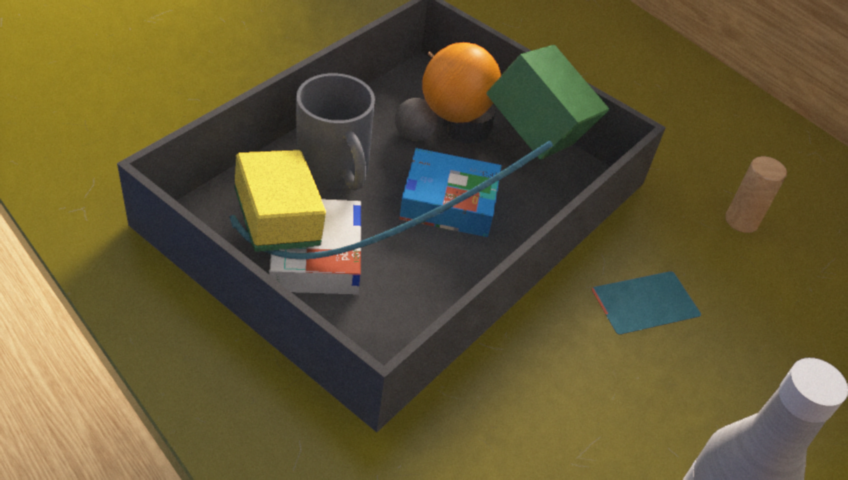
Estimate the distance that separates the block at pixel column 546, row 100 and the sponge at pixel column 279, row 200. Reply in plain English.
10.3 in
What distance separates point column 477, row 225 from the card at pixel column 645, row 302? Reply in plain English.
Approximately 6.5 in.
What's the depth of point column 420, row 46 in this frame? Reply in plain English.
Estimated at 40.4 in.
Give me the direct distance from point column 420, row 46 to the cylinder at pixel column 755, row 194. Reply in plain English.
Roughly 15.6 in in a straight line.
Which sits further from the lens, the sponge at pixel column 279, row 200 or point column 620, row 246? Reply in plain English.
Point column 620, row 246 is deeper.
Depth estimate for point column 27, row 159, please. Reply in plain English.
About 33.7 in.
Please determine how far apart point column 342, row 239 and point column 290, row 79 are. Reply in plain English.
My estimate is 7.1 in.
